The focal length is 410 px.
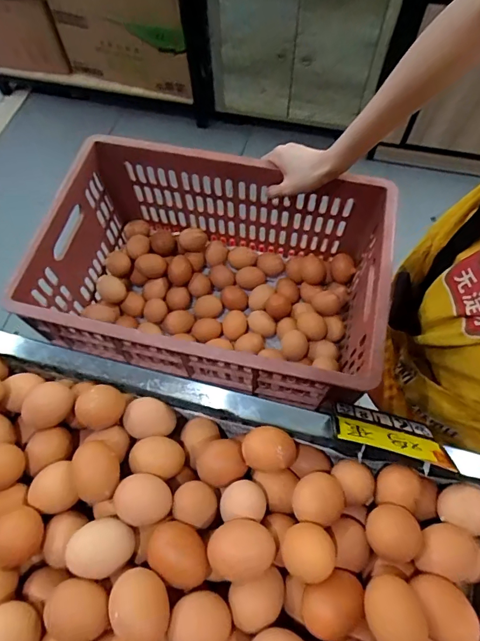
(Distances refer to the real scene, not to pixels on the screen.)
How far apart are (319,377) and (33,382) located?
31.1cm

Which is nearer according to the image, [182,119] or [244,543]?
[244,543]

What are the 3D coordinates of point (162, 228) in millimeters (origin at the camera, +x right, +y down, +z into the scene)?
(-148, -177, 779)

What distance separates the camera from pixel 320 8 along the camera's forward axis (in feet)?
3.947

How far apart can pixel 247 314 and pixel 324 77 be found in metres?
1.110

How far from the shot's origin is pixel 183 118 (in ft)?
5.471

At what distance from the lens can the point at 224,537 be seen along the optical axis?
1.172 ft

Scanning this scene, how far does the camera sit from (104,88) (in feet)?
5.575

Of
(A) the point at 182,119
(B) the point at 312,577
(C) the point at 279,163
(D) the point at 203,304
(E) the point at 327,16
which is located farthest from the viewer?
(A) the point at 182,119

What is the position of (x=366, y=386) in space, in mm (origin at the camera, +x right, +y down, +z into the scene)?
(138, 71, 457)

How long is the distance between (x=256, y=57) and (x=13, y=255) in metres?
1.211

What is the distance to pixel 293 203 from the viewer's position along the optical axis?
2.081 feet

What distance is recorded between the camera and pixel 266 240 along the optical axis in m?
0.741

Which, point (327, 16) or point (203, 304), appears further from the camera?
point (327, 16)

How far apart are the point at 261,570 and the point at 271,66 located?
1490 mm

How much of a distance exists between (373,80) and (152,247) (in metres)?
1.074

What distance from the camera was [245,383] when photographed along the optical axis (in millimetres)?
592

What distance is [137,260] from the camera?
71.3 centimetres

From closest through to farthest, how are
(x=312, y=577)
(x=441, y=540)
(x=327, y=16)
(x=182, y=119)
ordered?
(x=312, y=577)
(x=441, y=540)
(x=327, y=16)
(x=182, y=119)

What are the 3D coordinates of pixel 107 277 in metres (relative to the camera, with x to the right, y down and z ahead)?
(-0.231, -0.077, 0.716)

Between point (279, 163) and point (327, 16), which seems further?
point (327, 16)

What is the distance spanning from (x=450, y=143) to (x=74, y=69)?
1512 millimetres

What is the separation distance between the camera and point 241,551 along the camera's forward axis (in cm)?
35.1
